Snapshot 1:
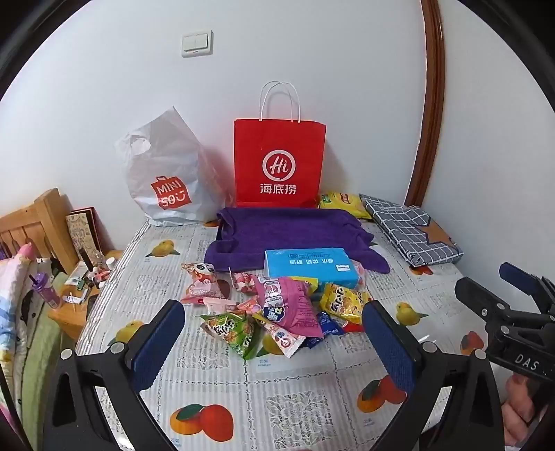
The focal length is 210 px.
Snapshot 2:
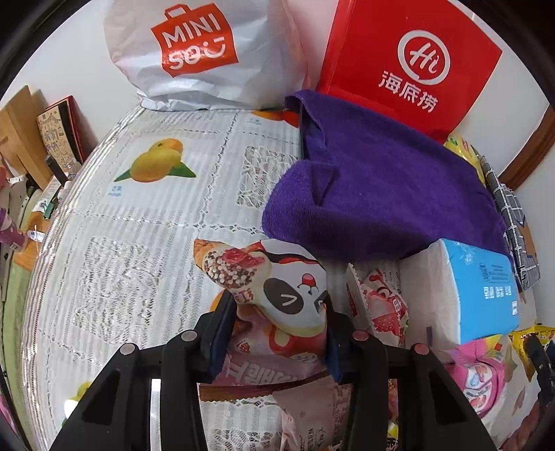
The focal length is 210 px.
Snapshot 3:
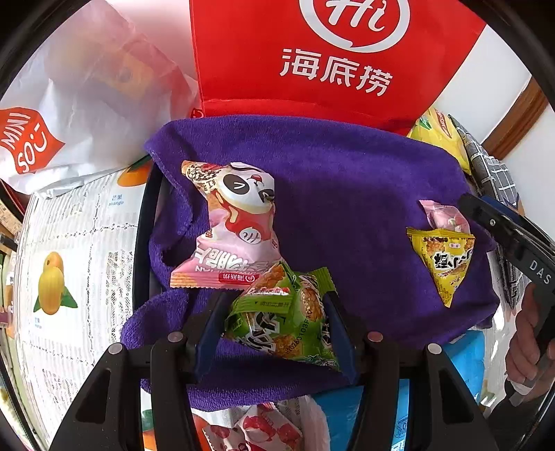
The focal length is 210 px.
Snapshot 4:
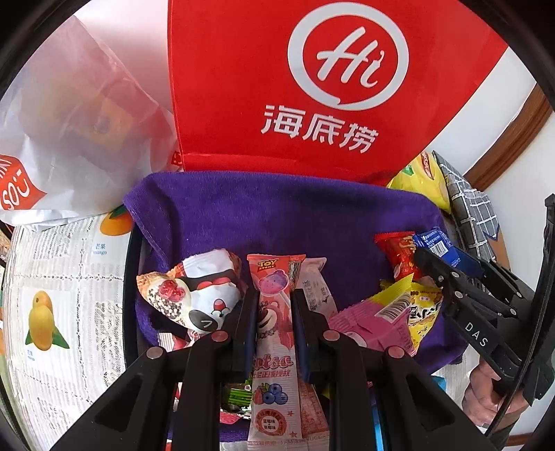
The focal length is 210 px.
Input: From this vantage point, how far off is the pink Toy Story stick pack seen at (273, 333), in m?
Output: 0.096
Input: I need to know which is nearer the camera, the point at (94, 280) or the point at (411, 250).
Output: point at (94, 280)
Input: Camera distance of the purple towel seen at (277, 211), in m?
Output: 0.204
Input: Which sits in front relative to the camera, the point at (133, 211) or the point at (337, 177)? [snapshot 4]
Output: point at (133, 211)
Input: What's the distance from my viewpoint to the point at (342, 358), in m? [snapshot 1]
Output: 0.266
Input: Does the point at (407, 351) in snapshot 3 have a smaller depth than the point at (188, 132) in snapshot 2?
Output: yep
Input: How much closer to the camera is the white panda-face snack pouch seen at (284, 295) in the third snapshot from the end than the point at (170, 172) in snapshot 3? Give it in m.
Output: 0.065
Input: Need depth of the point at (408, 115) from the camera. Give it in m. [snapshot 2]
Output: 0.228
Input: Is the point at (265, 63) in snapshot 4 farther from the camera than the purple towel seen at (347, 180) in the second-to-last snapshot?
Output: nope
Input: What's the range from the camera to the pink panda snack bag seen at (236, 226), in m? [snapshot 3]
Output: 0.108
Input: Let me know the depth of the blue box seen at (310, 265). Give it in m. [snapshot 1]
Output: 0.355
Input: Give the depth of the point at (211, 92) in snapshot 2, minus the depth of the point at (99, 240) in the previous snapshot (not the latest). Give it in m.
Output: 0.064
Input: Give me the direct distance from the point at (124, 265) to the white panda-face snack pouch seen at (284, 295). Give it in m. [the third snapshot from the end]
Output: 0.127
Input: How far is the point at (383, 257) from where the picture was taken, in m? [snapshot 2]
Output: 0.152
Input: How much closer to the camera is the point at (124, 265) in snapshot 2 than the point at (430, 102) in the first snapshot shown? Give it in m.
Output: 0.356
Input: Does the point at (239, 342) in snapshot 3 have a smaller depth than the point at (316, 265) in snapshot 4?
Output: yep
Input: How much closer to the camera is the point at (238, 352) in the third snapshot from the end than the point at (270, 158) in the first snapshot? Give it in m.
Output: 0.428
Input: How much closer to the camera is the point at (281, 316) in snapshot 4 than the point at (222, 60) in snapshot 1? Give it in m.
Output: 0.322
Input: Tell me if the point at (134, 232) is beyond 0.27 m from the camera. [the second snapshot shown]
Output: nope
